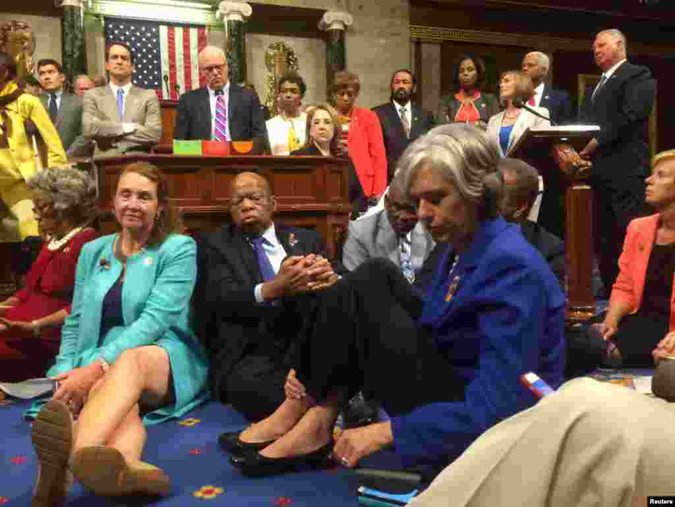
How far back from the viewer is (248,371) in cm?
271

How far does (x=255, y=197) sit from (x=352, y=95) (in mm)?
2222

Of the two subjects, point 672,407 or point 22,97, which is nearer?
point 672,407

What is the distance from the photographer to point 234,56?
909 cm

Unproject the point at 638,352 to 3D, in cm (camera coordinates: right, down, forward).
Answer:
(126, 42, 316)

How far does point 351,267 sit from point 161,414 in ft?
2.95

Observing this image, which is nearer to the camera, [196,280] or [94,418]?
[94,418]

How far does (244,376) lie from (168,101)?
523cm

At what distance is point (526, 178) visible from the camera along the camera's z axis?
296 cm

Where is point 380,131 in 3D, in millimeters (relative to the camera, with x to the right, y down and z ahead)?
(285, -820, 5043)

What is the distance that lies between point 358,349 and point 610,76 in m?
3.54

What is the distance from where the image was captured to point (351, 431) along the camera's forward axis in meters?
1.69

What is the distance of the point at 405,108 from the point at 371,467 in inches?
170

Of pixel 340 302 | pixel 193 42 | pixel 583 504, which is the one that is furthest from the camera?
pixel 193 42

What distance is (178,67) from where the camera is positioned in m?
9.16

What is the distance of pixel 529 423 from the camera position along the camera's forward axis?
0.81 m

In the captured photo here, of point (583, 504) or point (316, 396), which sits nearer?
point (583, 504)

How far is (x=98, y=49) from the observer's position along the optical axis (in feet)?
28.6

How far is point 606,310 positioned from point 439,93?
6.81 m

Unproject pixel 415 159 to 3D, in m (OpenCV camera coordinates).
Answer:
(0.17, -0.20, 1.64)

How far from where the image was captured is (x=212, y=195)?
3.99 meters

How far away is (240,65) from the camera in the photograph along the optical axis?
29.8 ft

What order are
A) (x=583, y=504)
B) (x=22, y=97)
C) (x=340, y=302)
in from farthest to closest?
(x=22, y=97) → (x=340, y=302) → (x=583, y=504)
